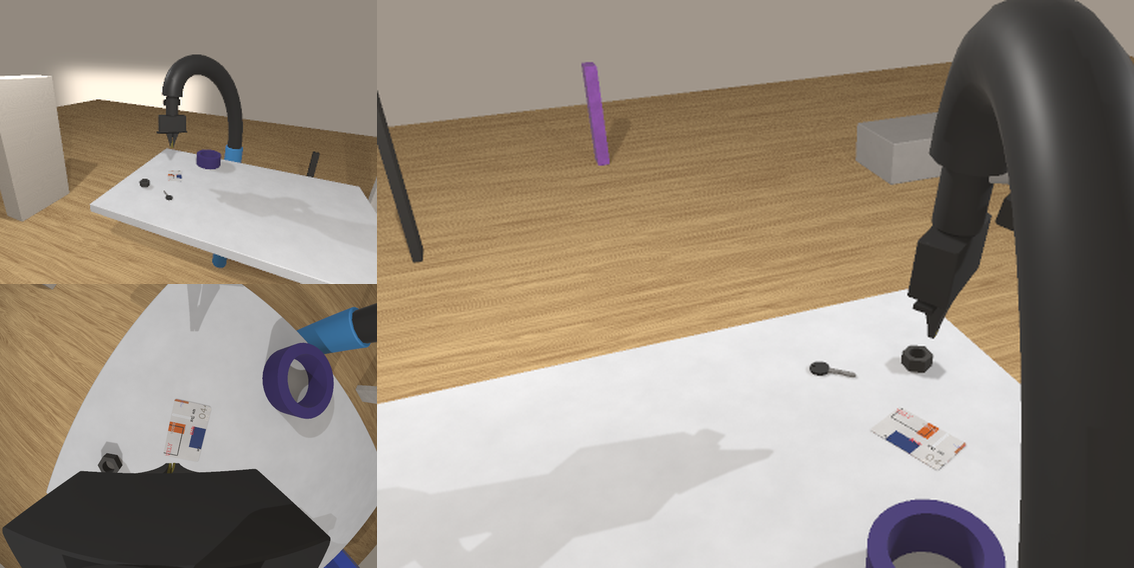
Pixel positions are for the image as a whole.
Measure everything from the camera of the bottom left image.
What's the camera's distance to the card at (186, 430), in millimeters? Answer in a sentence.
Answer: The camera sees the card at (186, 430) at a depth of 269 mm.
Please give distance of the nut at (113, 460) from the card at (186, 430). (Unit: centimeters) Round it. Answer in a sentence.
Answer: The distance separating the nut at (113, 460) and the card at (186, 430) is roughly 12 cm.
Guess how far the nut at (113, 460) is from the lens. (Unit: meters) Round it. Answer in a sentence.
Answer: The nut at (113, 460) appears at a camera distance of 0.26 m.
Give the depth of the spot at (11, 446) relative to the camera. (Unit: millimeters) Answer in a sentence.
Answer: The estimated depth of the spot at (11, 446) from the camera is 1046 mm.
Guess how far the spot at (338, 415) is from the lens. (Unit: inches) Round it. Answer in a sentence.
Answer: Measured from the camera, the spot at (338, 415) is 11 in away.
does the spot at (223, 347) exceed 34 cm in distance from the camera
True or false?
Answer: false
